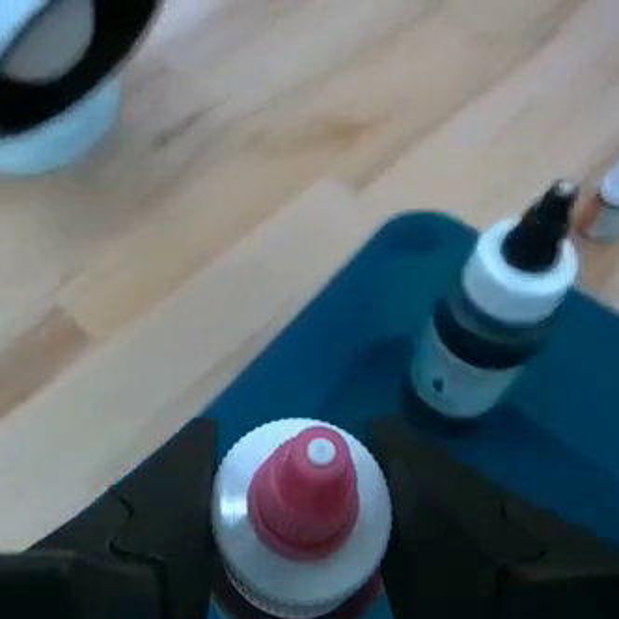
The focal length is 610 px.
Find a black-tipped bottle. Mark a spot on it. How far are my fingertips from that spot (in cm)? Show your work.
Where the fingertips would meet: pixel (298, 446), depth ~ 11.0 cm
Black-tipped bottle: pixel (498, 312), depth ~ 16.9 cm
Ahead = object depth - fingertip depth = 16.9 - 11.0 = 5.9 cm
Right of the fingertips ~ 6.2 cm
Down from the fingertips ~ -2.7 cm
Straight-line distance = sqrt(ahead**2 + right**2 + down**2) = sqrt(5.9**2 + 6.2**2 + (-2.7)**2) = 9.0 cm
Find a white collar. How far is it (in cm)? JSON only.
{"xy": [273, 582], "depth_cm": 8.1}
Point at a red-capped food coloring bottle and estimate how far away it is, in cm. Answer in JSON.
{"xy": [299, 502], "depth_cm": 7.7}
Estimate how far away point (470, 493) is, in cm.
7.3
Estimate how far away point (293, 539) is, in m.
0.08
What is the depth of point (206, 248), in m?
0.30
